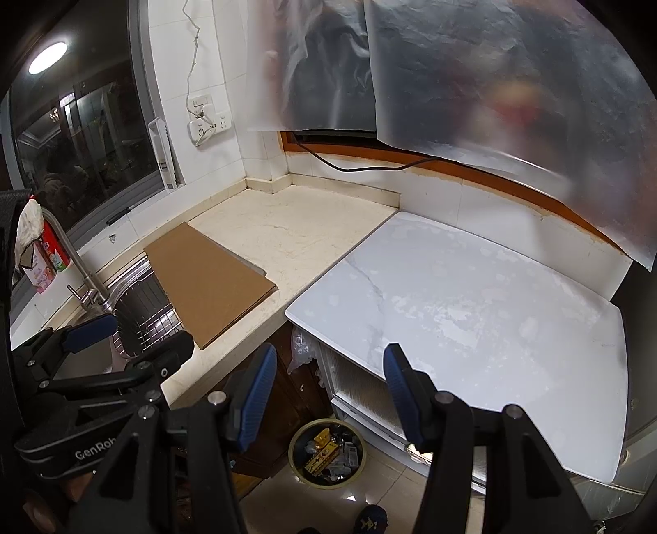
More than 28 centimetres between the camera and the surface at (403, 448)? True or false?
true

More than 20 centimetres between the camera and the surface at (410, 263)? True or false?
true

More than 99 centimetres between the camera and the surface at (170, 268)? True or false?
false

More than 20 centimetres between the camera and the surface at (437, 247)? True or false?
true

